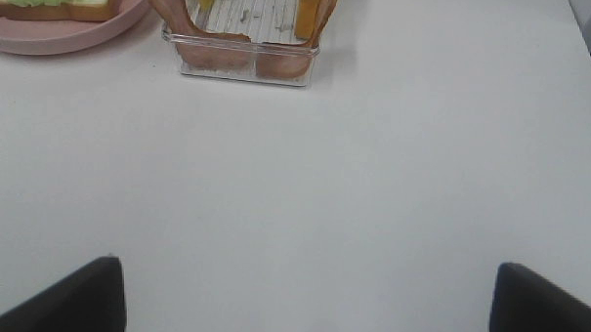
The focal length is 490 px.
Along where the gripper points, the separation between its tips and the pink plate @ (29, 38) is 331 mm.
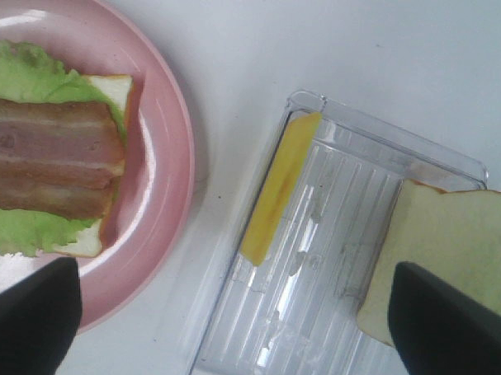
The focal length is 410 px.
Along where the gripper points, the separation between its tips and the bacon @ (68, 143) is 124 mm.
